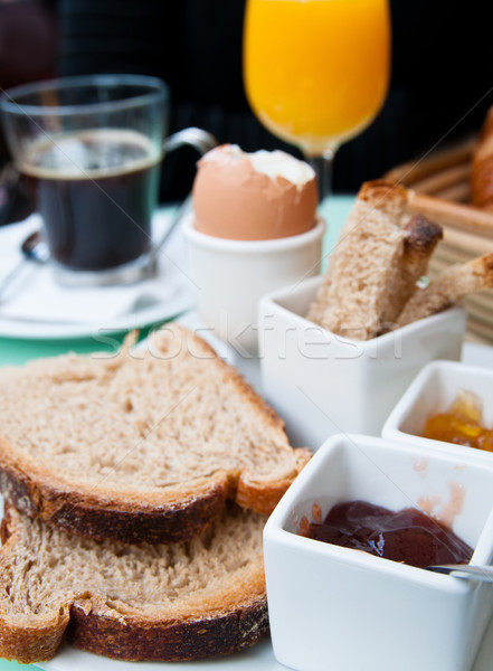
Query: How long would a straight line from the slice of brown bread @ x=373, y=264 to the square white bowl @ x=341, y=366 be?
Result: I'd say 3.5cm.
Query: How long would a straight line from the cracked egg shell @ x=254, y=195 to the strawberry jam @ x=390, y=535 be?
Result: I'd say 14.0cm.
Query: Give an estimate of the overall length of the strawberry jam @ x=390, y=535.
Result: That's around 4.6cm.
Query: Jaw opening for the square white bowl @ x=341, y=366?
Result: Best guess: 6.5cm.
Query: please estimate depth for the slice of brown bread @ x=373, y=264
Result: Somewhere near 35.0cm.
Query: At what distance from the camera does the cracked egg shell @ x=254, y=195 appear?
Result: Maybe 38.2cm.
